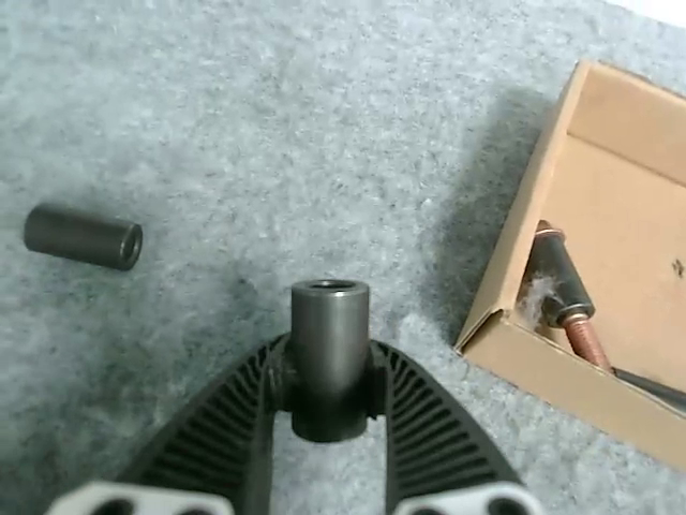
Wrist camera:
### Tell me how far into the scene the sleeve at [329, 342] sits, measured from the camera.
10.7 cm.

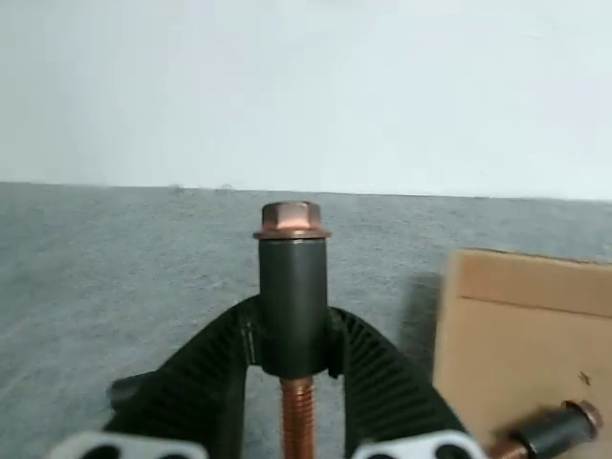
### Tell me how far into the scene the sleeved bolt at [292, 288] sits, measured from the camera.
11.1 cm.

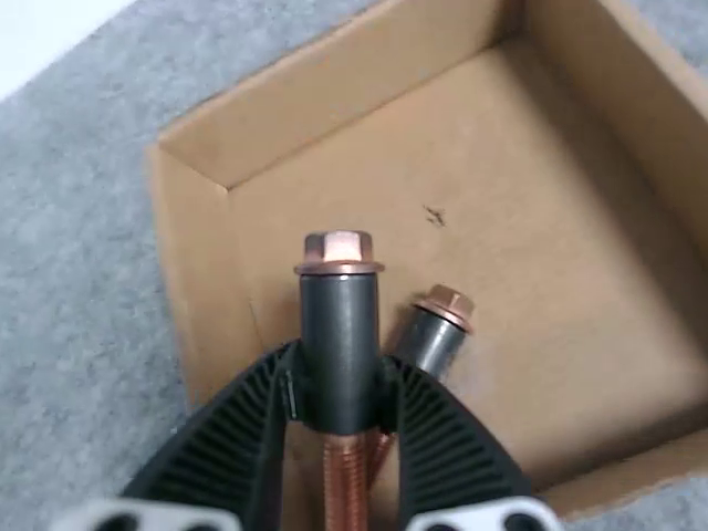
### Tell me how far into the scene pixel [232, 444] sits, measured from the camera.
8.9 cm.

